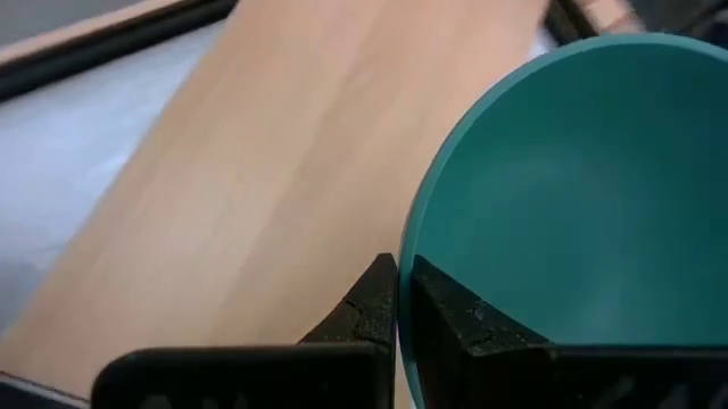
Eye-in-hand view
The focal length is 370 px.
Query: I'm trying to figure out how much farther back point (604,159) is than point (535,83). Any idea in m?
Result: 0.022
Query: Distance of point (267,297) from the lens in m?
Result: 0.202
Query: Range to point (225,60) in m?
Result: 0.219
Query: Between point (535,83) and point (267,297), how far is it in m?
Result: 0.164
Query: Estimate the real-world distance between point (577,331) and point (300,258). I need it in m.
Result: 0.140
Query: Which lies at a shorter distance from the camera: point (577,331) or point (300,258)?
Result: point (577,331)
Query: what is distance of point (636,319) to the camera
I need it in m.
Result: 0.139
